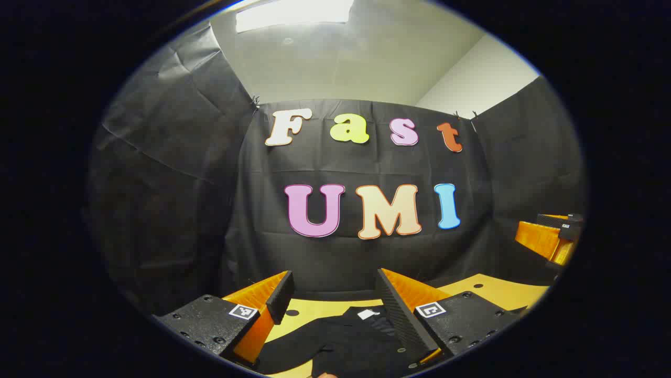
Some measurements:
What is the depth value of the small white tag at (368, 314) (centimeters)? I'd say 42.5cm.
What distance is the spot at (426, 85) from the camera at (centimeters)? About 167.3cm.
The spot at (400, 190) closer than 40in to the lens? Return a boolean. true
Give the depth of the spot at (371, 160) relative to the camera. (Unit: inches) The camera is 34.8in from the spot at (371, 160).
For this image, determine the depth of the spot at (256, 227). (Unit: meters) Somewhere near 0.802m.
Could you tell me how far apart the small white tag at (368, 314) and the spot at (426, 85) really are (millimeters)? Estimated: 2833mm.
